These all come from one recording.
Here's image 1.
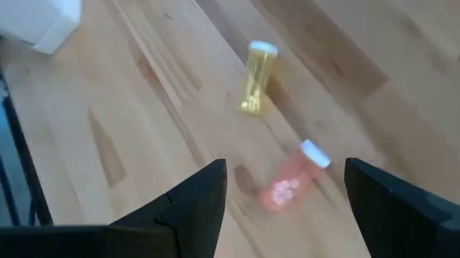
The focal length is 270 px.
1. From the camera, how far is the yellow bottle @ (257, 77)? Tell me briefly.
I'd estimate 252 mm.
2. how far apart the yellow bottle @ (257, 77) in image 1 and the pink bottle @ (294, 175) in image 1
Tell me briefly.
It comes to 96 mm.
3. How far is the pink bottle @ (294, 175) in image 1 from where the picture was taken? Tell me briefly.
Close to 234 mm.
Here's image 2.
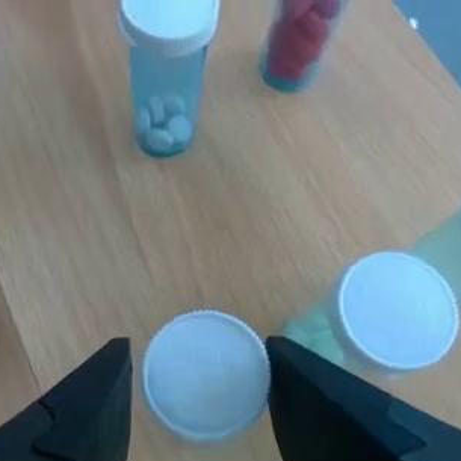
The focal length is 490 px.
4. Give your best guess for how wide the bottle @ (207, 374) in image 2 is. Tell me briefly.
Something like 25 mm.
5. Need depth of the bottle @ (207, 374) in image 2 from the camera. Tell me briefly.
94 mm from the camera.
